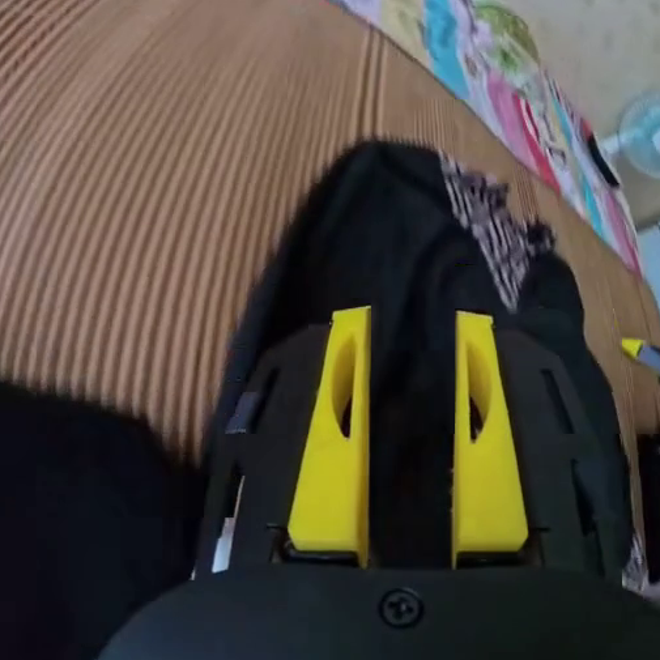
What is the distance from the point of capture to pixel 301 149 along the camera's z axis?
10.91 inches

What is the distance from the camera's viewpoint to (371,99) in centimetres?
34.7

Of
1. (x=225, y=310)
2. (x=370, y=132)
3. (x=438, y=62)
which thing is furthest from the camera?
(x=438, y=62)

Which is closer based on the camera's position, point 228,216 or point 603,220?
point 228,216

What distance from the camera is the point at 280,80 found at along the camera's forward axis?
0.28 metres

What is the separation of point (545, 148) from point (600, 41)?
720mm

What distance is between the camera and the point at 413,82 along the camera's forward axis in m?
0.41

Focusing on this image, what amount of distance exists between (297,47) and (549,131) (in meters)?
0.77

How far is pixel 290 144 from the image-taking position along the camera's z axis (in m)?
0.27

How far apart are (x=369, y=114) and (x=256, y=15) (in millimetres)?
158

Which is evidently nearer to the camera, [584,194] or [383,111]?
[383,111]

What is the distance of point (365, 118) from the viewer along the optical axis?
0.33 metres

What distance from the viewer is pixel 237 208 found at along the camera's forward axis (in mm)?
235

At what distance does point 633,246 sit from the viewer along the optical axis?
0.96m

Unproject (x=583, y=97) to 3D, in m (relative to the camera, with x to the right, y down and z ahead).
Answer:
(0.944, -0.936, 1.036)

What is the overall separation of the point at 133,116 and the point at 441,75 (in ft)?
1.54

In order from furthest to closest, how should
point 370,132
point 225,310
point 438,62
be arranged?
point 438,62
point 370,132
point 225,310

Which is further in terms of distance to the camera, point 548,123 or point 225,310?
point 548,123

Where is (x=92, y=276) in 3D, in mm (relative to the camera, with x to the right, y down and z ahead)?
(-128, -27, 178)

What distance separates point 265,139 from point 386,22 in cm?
35.7

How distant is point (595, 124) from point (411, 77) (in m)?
1.35

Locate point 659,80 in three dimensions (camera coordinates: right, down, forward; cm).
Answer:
(122.0, -100.8, 83.7)

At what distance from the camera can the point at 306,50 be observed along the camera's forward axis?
1.025ft
